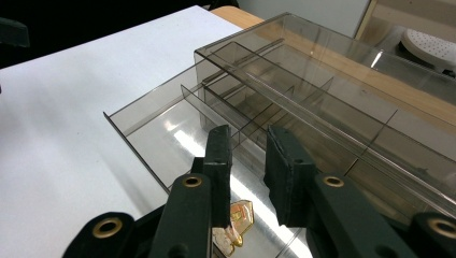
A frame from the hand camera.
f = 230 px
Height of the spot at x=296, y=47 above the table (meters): 0.073
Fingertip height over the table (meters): 0.126
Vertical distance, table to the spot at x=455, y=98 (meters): 0.090
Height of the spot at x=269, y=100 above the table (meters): 0.100
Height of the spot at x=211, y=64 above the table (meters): 0.100
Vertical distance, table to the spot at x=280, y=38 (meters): 0.079
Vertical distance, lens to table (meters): 0.215
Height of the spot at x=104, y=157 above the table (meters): 0.000
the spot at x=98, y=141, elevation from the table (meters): 0.000
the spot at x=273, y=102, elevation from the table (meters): 0.101
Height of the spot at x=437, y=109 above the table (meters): 0.077
